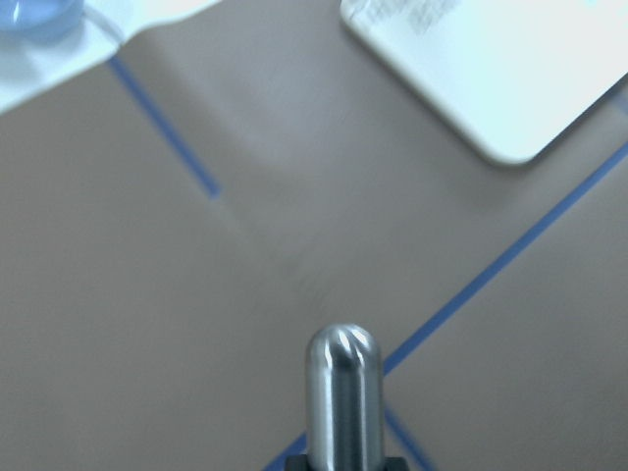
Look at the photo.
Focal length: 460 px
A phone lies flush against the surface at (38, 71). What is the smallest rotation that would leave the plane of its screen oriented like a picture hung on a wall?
89°.
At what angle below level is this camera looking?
68°.
